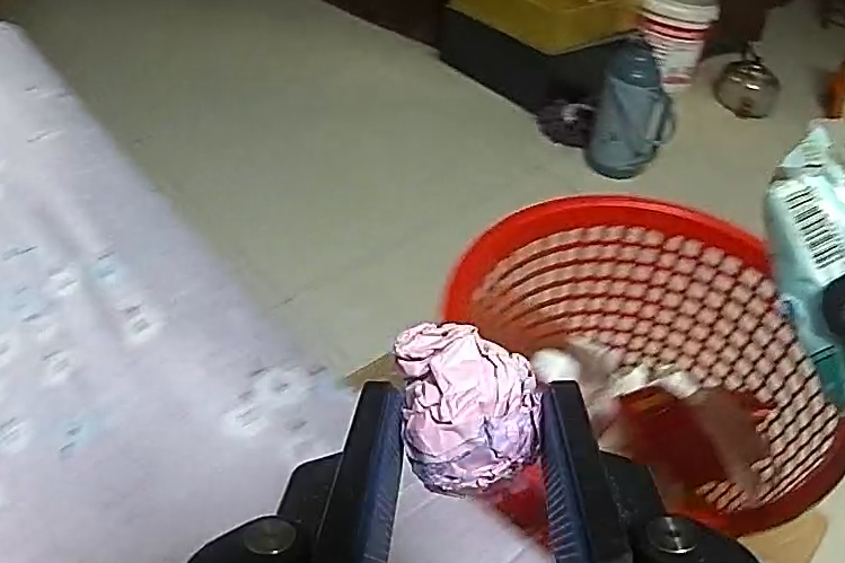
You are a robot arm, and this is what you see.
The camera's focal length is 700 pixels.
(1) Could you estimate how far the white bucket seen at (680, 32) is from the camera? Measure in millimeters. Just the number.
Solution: 2219
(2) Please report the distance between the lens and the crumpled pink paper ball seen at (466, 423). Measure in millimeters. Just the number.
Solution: 113
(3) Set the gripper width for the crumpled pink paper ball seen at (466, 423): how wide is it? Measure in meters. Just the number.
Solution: 0.023
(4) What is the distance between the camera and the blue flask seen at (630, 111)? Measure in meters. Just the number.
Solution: 1.759
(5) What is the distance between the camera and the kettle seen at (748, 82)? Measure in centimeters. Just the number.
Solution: 227.4
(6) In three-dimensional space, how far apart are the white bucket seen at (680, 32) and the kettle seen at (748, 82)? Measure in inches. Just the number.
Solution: 12.2
